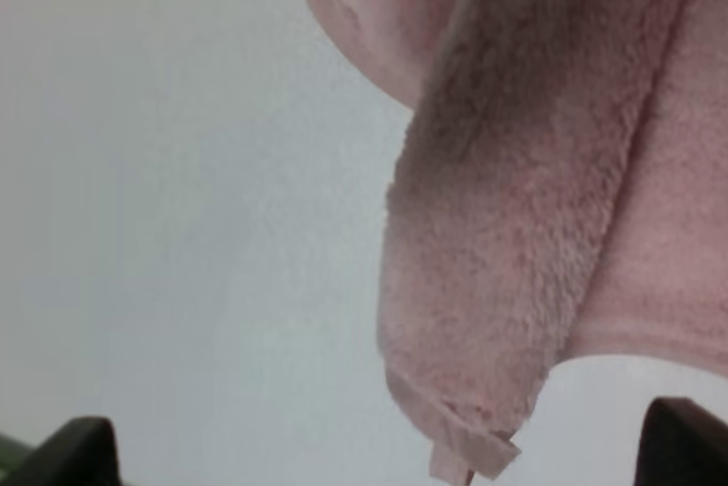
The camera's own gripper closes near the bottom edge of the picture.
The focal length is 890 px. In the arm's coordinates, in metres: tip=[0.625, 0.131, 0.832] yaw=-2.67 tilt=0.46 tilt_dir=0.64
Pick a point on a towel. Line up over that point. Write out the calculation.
Towel: pixel (639, 246)
Going straight down, the gripper lands at: (516, 251)
Error right in the image ≈ 0.025 m
Error up in the image ≈ 0.015 m
Image right, in the arm's axes = (cos(yaw), sin(yaw)) = (cos(-2.67), sin(-2.67)) = (-0.891, -0.454)
Image up, in the arm's axes = (-sin(yaw), cos(yaw)) = (0.454, -0.891)
Move = error right × image right + error up × image up = 0.025 × (-0.891, -0.454) + 0.015 × (0.454, -0.891) = (-0.015, -0.025) m
Goal = tip + move = (0.625, 0.131) + (-0.015, -0.025) = (0.610, 0.106) m
Distance to move = √((-0.015)² + (-0.025)²) = 0.029 m
Lined up before the move (within 0.02 m)? 0.029 ≥ 0.02, so no
